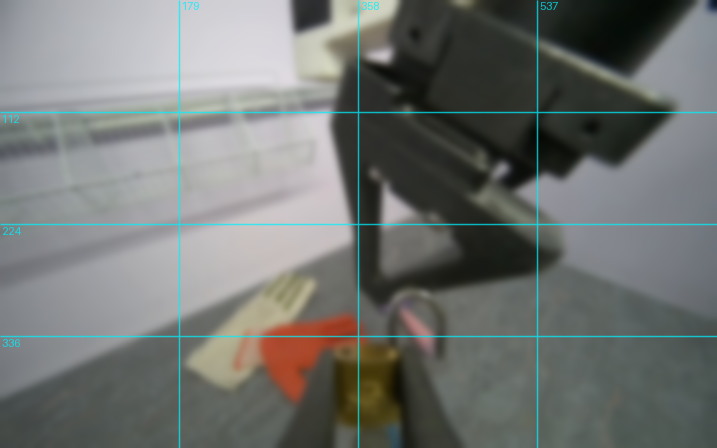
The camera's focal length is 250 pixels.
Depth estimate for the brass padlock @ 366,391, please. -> About 2.9 inches
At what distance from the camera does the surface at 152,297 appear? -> About 20.9 inches
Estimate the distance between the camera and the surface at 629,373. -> About 13.1 inches
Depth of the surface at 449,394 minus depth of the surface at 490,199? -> About 10.9 inches
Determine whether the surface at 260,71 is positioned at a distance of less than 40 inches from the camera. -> Yes
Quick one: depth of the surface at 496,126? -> About 2.4 inches
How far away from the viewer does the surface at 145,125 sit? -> About 17.5 inches
